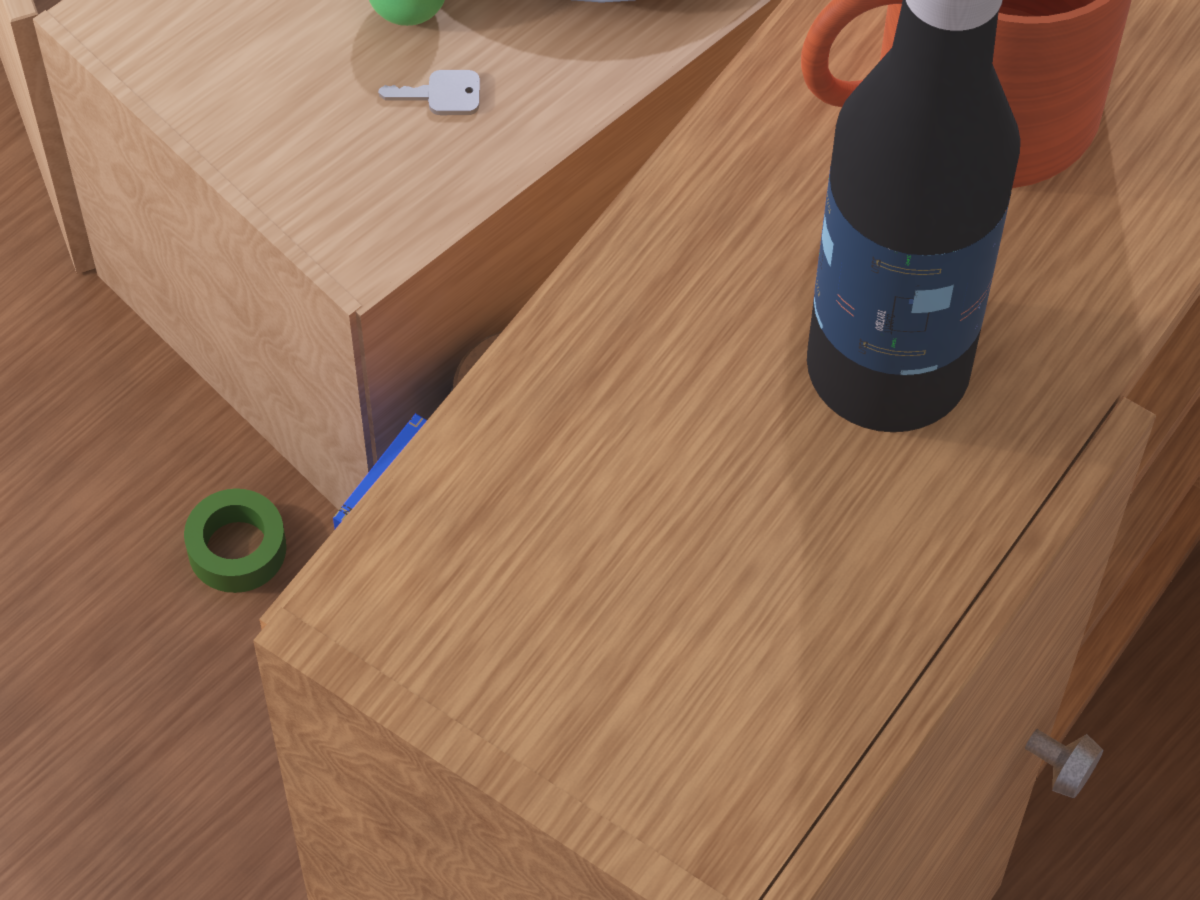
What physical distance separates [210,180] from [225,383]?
0.681 feet

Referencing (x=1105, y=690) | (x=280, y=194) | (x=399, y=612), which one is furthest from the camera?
(x=1105, y=690)

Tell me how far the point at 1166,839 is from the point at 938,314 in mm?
567

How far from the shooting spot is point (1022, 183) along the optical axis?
112.9 centimetres

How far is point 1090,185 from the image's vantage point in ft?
3.71

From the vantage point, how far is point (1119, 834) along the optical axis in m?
1.50

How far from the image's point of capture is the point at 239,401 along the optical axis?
5.251 ft

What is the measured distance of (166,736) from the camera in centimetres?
152.1

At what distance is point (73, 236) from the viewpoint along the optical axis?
5.331ft

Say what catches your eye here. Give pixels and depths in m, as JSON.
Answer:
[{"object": "key", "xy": [442, 92], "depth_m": 1.436}]

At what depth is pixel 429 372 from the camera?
147.0 centimetres

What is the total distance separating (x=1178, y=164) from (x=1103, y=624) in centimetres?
44.9

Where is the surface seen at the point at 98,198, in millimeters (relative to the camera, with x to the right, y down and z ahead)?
(-261, -131, 1565)

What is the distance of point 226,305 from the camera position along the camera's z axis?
1.51m

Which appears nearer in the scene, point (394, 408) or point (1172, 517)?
point (394, 408)

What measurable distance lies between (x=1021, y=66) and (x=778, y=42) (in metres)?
0.13

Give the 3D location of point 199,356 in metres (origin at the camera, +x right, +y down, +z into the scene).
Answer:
(-0.214, -0.050, 1.605)

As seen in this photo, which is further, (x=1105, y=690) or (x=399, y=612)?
(x=1105, y=690)
